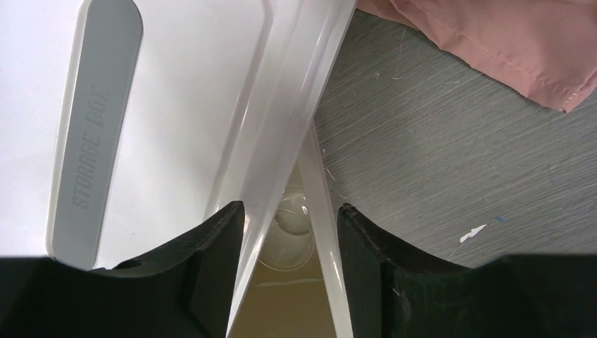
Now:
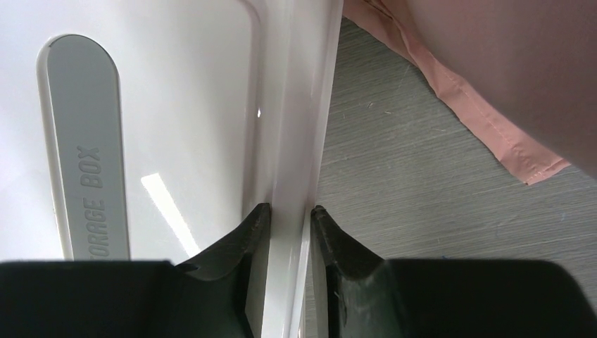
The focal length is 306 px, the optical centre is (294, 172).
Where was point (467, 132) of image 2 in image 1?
[483, 77]
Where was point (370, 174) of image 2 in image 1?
[394, 144]
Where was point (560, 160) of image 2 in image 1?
[593, 73]
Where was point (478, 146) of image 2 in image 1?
[499, 89]
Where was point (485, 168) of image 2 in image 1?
[514, 110]
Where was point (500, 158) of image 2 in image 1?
[526, 94]
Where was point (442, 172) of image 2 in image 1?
[468, 124]
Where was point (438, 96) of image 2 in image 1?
[441, 48]
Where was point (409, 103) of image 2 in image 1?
[415, 64]
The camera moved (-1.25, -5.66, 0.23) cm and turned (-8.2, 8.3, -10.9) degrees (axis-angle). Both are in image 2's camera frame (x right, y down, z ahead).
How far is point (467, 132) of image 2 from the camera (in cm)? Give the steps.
In image 1: (483, 77)
Lens distortion: small
With the camera's turn undone = (483, 77) rotated by (8.2, -8.3, 10.9) degrees = (451, 70)
Shift in y = 70 - 132 = -62 px
Pixels from centre = 70 - 172 = -102 px
Depth = (focal length * move down - pixels from centre * move ahead) / shift = (306 * (-5.66) - (-102) * 0.23) / (-62) = (-1731.96 - (-23.46)) / (-62) = -1708.5 / (-62) = 27.6 cm
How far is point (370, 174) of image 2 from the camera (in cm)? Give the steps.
In image 1: (394, 144)
Lens distortion: small
With the camera's turn undone = (394, 144) rotated by (8.2, -8.3, 10.9) degrees = (356, 116)
Shift in y = 116 - 174 = -58 px
Pixels from centre = 116 - 172 = -56 px
Depth = (focal length * move down - pixels from centre * move ahead) / shift = (306 * (-5.66) - (-56) * 0.23) / (-58) = (-1731.96 - (-12.88)) / (-58) = -1719.08 / (-58) = 29.6 cm
